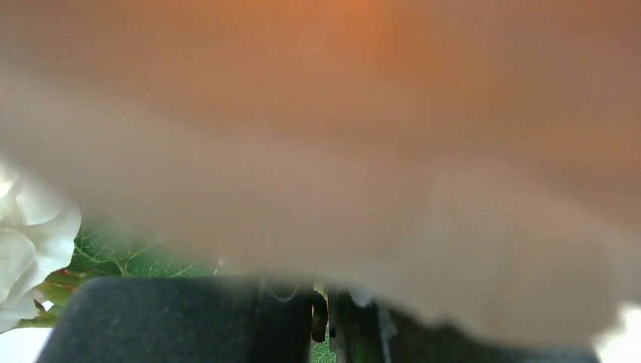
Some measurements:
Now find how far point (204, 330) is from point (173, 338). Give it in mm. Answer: That's roughly 3 millimetres.
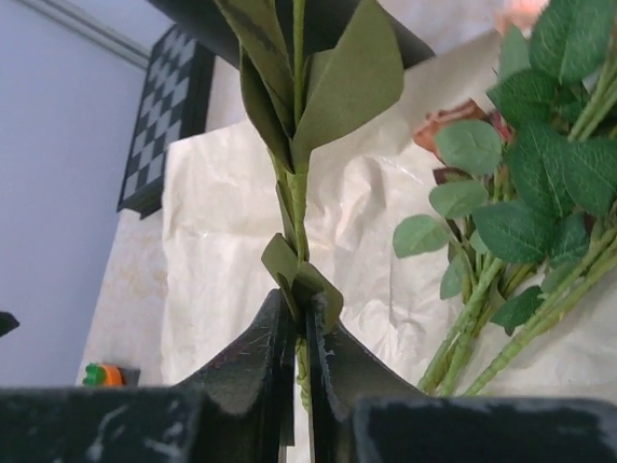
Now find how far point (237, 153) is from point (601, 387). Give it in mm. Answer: That's roughly 298 millimetres.
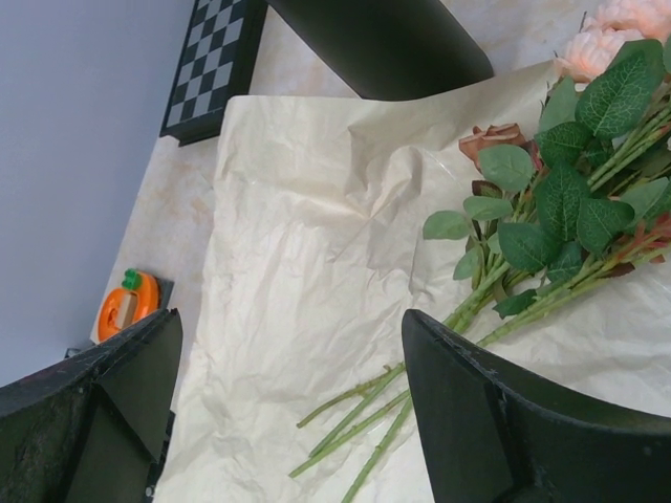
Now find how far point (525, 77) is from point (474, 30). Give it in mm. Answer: That's roughly 96 millimetres.
